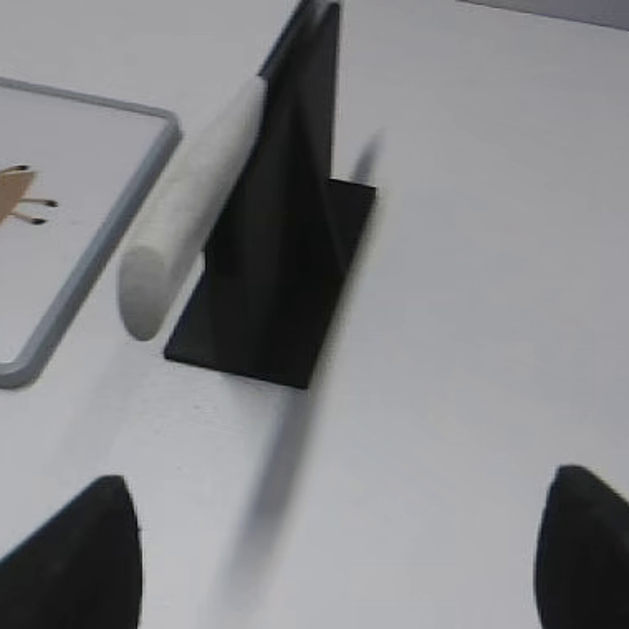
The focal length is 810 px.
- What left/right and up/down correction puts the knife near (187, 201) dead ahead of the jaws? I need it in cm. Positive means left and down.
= (5.1, -0.9)
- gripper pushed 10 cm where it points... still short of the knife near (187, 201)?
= Yes
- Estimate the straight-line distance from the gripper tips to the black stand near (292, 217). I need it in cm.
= 31.3
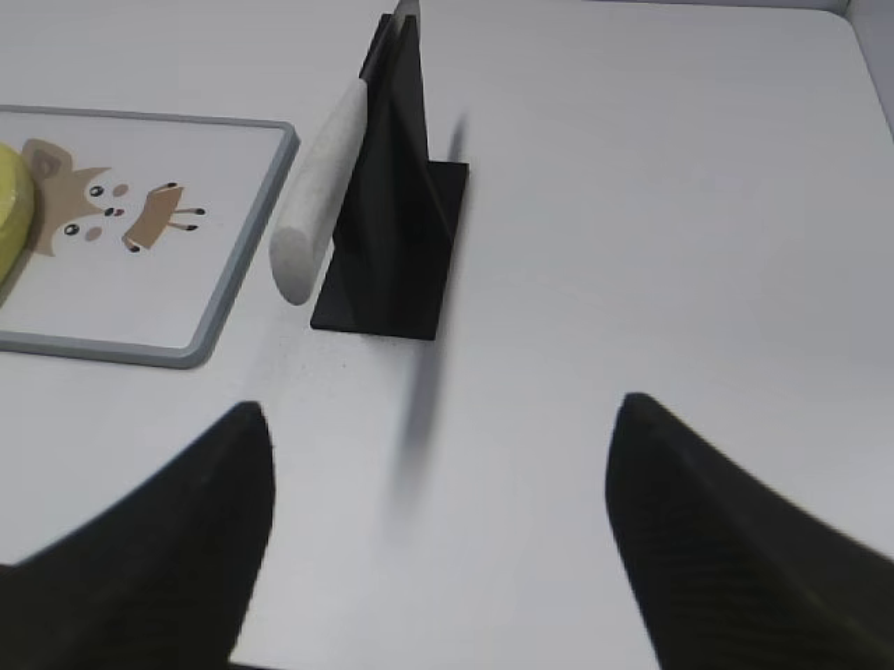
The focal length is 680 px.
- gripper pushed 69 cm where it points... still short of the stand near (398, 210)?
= No
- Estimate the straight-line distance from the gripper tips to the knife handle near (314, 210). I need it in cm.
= 18.2
